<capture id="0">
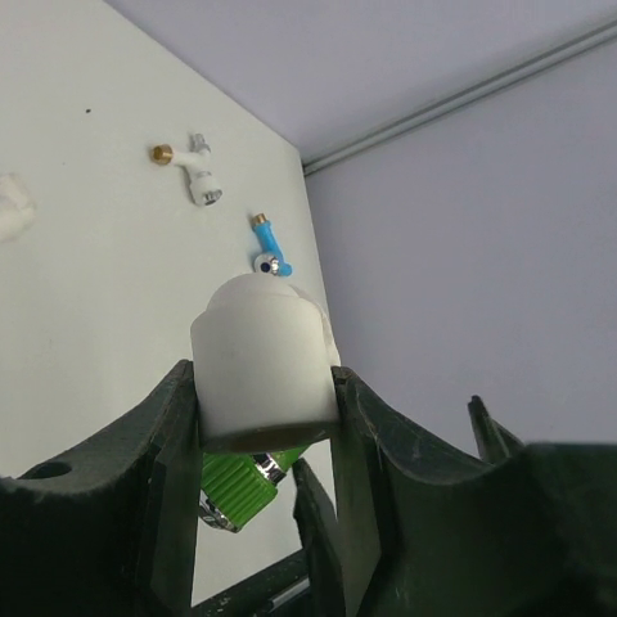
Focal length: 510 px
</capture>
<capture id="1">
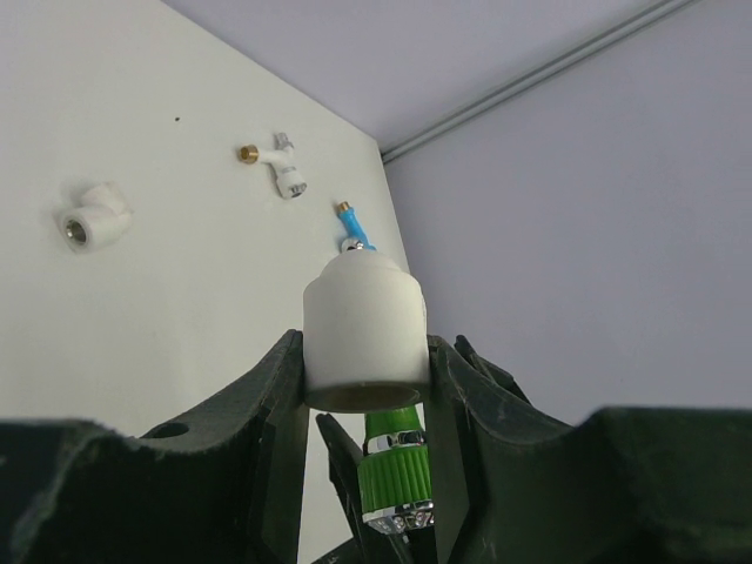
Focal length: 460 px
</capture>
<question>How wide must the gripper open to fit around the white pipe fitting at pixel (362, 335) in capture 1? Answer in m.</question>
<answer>0.034 m</answer>
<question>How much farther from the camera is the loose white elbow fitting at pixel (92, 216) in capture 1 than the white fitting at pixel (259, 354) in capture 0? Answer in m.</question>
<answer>0.257 m</answer>
